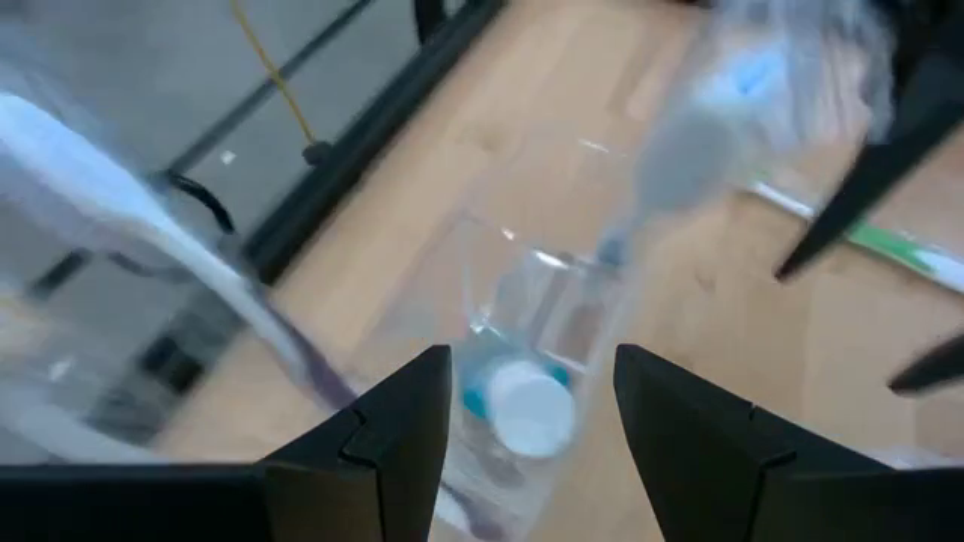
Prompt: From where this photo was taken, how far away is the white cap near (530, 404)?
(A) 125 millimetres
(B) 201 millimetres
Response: (A) 125 millimetres

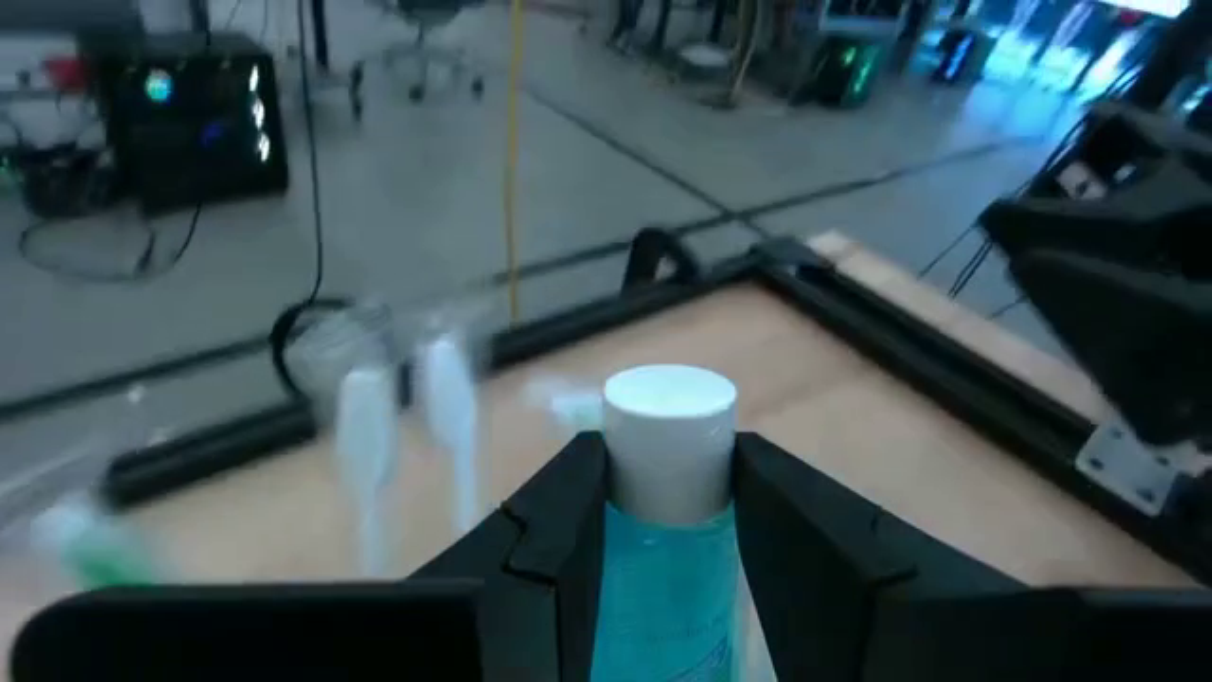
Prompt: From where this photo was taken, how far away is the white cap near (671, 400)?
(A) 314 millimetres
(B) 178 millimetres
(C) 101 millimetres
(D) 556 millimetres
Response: (C) 101 millimetres

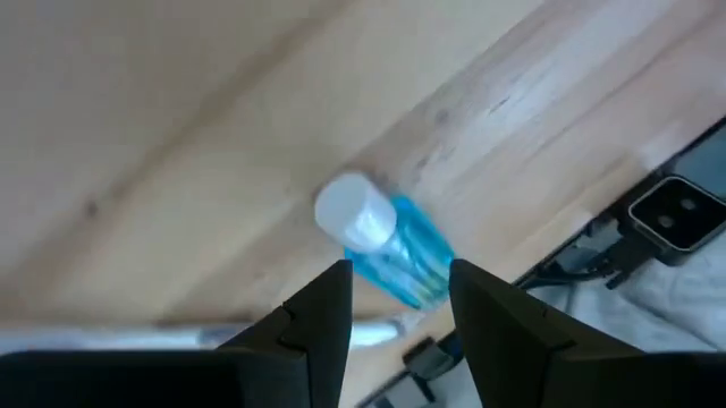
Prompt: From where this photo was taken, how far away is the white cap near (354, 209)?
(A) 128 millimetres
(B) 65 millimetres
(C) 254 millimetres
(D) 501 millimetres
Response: (A) 128 millimetres

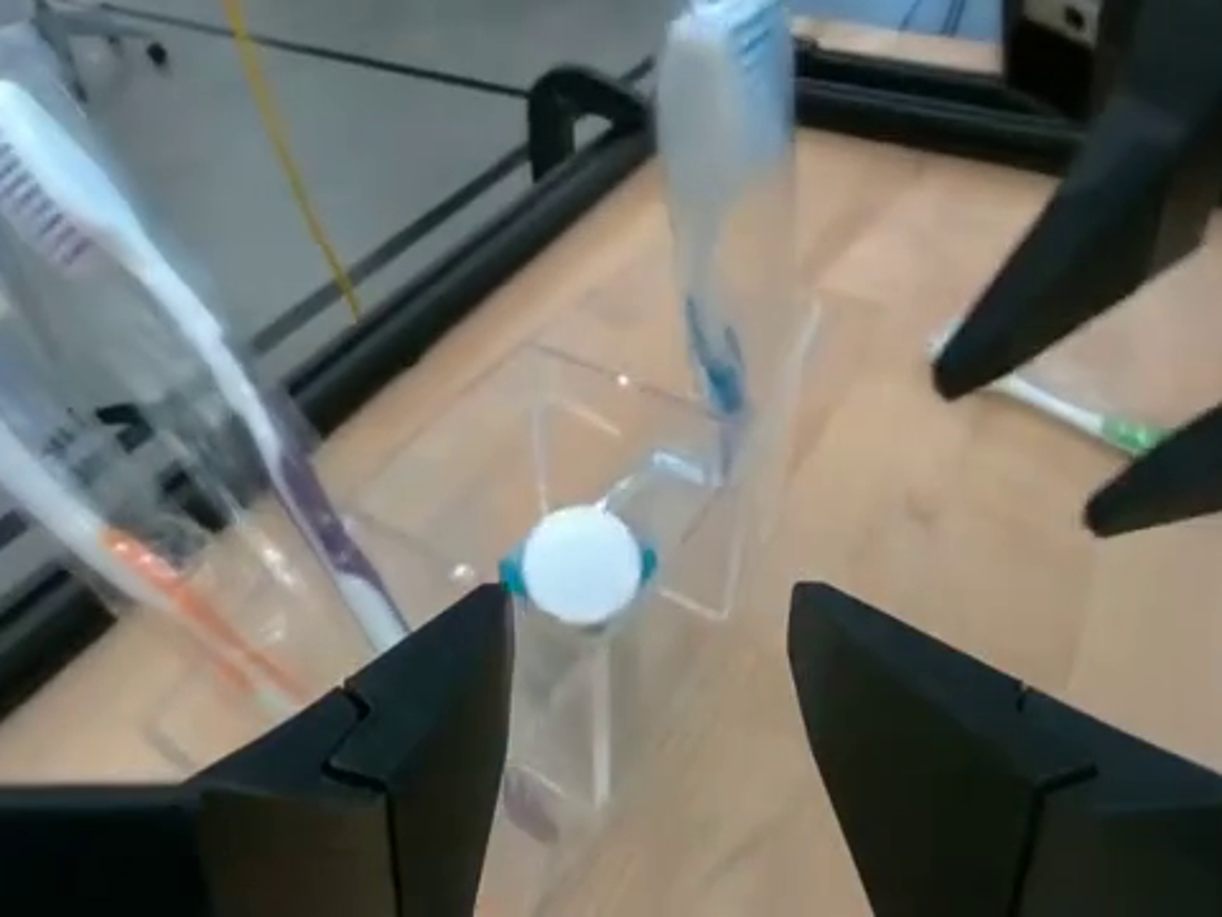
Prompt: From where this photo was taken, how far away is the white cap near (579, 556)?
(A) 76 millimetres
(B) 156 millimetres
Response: (B) 156 millimetres

